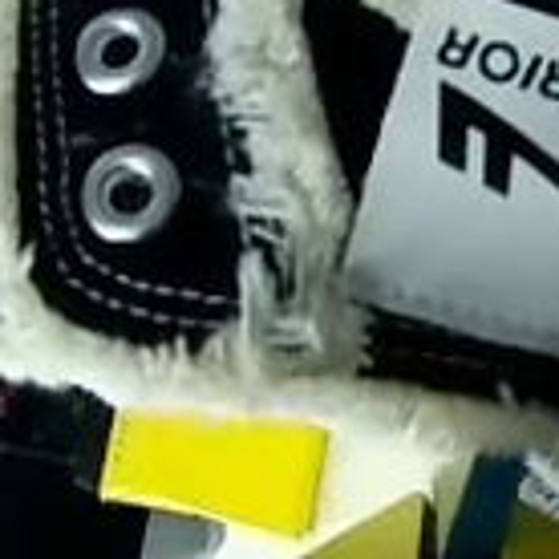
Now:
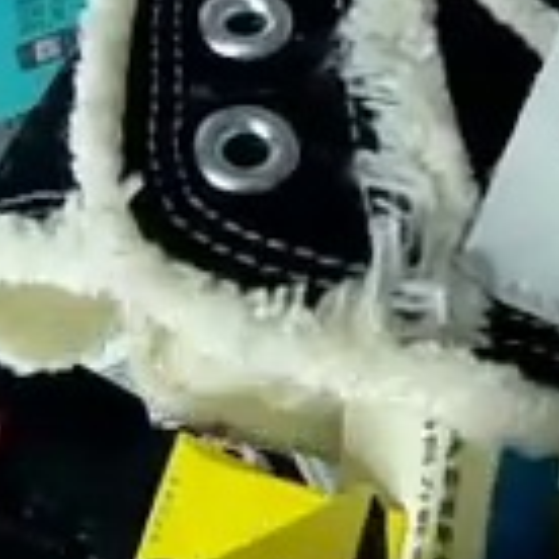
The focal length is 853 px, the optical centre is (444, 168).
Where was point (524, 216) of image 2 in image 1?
[401, 221]
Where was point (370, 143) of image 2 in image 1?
[244, 166]
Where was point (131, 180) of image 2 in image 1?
[28, 250]
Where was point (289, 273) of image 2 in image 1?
[177, 321]
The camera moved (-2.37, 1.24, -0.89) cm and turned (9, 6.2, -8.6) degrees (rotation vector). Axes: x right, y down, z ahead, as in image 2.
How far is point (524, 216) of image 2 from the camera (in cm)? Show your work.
Same point in image 1: (401, 221)
Lens distortion: small
With the camera's turn undone = (401, 221) rotated by (-9, -6.2, 8.6) degrees = (288, 345)
Shift in x = 288 - 524 = -236 px
Pixels from centre = 288 - 444 = -156 px
Depth = (focal length × move right - pixels from centre × move ahead) / shift = (853 × (-2.37) - (-156) × (-0.89)) / (-236) = (-2021.61 - 138.84) / (-236) = -2160.45 / (-236) = 9.2 cm
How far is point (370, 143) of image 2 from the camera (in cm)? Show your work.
Same point in image 1: (244, 166)
Lens distortion: small
With the camera's turn undone = (244, 166) rotated by (-9, -6.2, 8.6) degrees = (134, 264)
Shift in x = 134 - 370 = -236 px
Pixels from centre = 134 - 444 = -310 px
Depth = (focal length × move right - pixels from centre × move ahead) / shift = (853 × (-2.37) - (-310) × (-0.89)) / (-236) = (-2021.61 - 275.9) / (-236) = -2297.51 / (-236) = 9.7 cm
